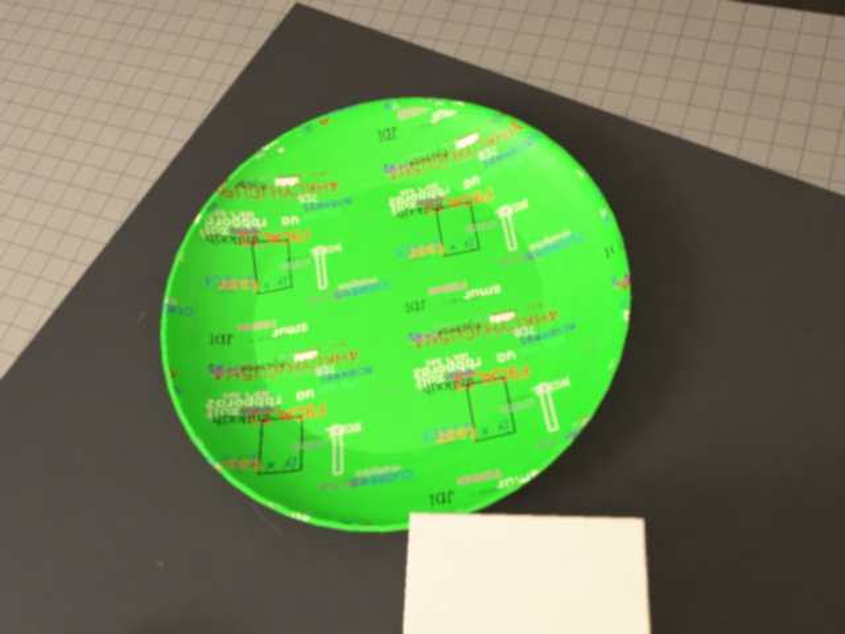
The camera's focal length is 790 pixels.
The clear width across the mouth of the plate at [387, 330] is 214mm.
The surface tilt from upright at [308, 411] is 90 deg.
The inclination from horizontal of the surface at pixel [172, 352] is 50 deg.
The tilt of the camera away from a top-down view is 26 deg.
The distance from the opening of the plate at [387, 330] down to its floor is 21mm.
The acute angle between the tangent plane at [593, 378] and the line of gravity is 52 deg.
